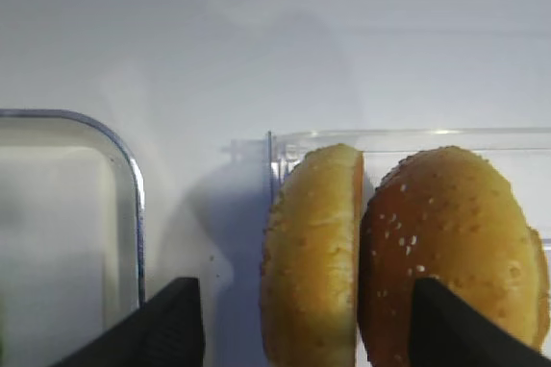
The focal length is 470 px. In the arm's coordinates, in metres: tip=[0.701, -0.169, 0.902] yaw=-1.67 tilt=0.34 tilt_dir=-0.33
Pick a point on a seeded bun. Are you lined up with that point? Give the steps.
Seeded bun: at (452, 267)
Going straight down, the gripper lands at: (308, 301)
Gap right in the image: about 0.039 m
Gap up in the image: about 0.009 m
Image right, in the arm's axes = (cos(yaw), sin(yaw)) = (cos(-1.67), sin(-1.67)) = (-0.099, -0.995)
Image up, in the arm's axes = (-sin(yaw), cos(yaw)) = (0.995, -0.099)
Move = gap right * image right + gap up * image up = 0.039 * (-0.099, -0.995) + 0.009 * (0.995, -0.099) = (0.005, -0.040) m
Target = tip + move = (0.701, -0.169) + (0.005, -0.040) = (0.706, -0.209) m
Distance to move = sqrt(0.005^2 + (-0.040)^2) = 0.040 m
Lined up (within 0.02 m)? 0.040 >= 0.02, so no
